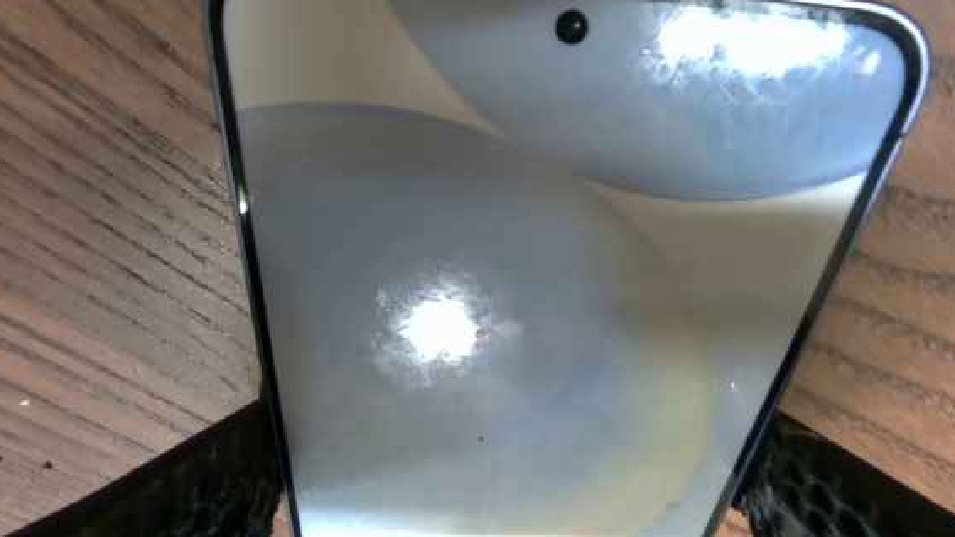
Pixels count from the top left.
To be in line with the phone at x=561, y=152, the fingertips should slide 0.6 centimetres to the right.
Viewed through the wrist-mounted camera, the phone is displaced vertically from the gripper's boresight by 5.2 centimetres up.
